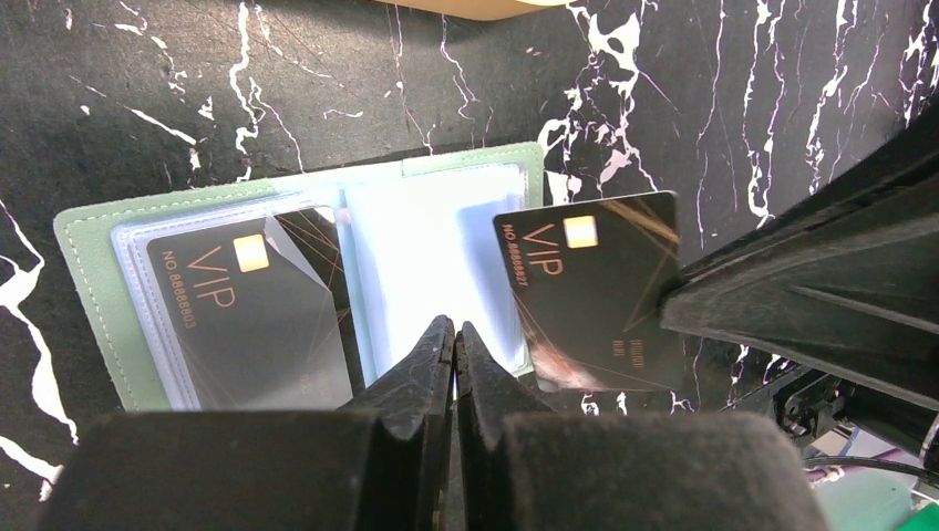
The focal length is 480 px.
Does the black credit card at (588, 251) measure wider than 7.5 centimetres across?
No
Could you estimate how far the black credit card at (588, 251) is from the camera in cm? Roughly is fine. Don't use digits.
Fifteen centimetres
